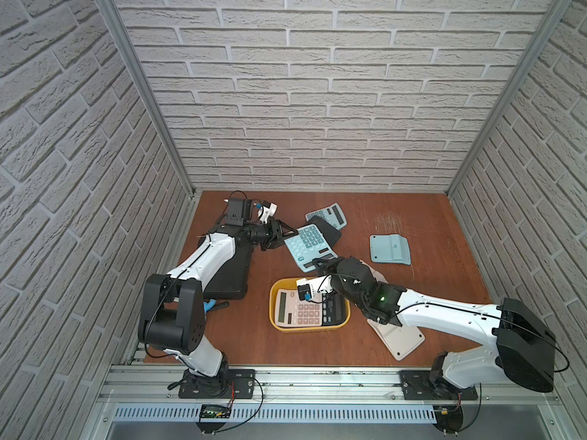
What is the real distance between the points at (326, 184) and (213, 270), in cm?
77.9
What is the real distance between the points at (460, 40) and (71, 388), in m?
1.38
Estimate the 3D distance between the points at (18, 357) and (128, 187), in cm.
47.7
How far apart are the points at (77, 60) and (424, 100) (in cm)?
99.7
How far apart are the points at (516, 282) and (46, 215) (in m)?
1.28
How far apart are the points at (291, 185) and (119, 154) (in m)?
0.66
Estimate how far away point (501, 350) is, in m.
0.42
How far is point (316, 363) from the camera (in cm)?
79.5
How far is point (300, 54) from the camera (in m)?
0.83
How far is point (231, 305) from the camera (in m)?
0.90
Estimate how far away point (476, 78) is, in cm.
88.5
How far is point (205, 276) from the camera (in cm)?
52.2
